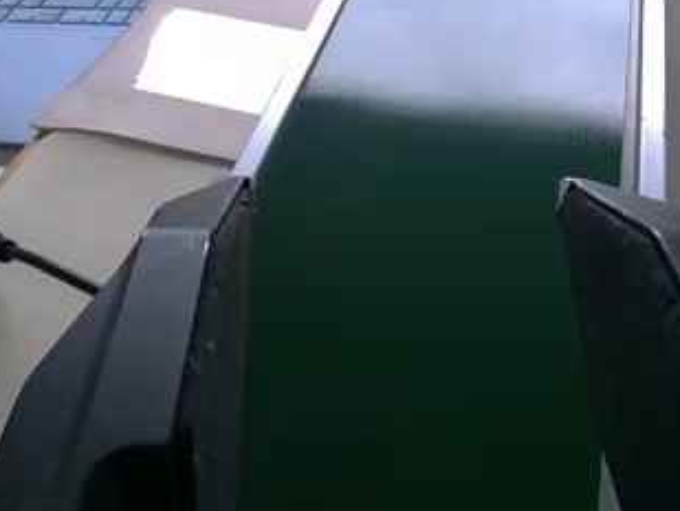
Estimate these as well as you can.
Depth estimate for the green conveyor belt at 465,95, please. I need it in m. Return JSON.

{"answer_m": 0.188}

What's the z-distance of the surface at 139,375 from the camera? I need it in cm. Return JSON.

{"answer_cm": 6.6}

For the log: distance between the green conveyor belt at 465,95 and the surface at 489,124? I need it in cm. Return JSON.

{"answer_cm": 1.1}

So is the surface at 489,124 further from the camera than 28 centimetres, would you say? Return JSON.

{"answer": false}

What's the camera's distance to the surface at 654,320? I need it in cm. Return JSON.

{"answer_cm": 7.7}

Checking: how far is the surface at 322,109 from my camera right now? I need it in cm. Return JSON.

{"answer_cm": 19.4}

